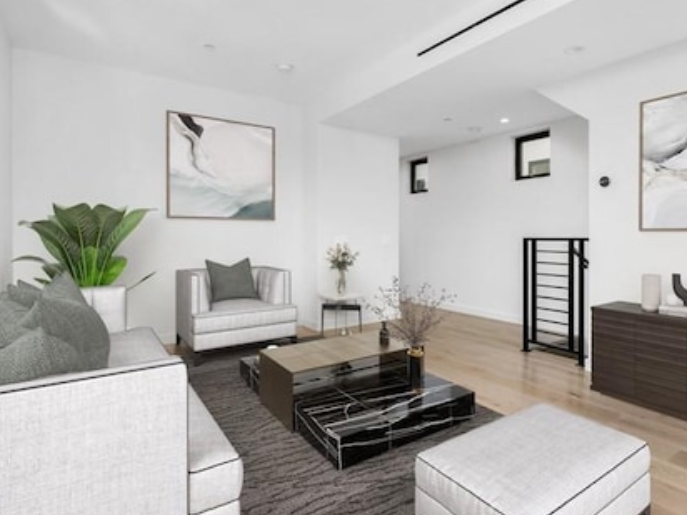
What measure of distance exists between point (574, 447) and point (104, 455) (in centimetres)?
152

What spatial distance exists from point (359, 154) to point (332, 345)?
10.2 feet

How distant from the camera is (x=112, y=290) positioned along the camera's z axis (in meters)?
3.42

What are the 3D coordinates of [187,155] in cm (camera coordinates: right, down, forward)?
(-167, -113, 490)

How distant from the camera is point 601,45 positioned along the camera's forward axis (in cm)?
283

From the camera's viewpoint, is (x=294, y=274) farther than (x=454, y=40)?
Yes

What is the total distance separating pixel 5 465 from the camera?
3.98 feet

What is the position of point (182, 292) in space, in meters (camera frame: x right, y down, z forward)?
(-1.54, 0.32, 4.49)

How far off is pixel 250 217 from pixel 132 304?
1.51m

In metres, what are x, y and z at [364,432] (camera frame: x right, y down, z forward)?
(0.12, 0.90, 2.33)

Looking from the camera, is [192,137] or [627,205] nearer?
[627,205]

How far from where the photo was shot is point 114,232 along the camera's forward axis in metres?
3.90

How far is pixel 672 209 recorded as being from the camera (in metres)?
2.96

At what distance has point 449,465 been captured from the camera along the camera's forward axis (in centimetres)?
155

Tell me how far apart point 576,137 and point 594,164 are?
1.36 m

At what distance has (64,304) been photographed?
6.67 ft

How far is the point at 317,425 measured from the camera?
241cm

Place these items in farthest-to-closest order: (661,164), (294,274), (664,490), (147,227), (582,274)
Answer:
(294,274)
(147,227)
(582,274)
(661,164)
(664,490)

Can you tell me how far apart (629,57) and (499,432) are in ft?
10.1

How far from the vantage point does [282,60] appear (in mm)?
4148

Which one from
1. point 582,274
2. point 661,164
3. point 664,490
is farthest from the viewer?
point 582,274

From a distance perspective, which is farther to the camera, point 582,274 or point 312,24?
point 582,274

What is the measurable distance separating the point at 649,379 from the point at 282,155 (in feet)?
14.5
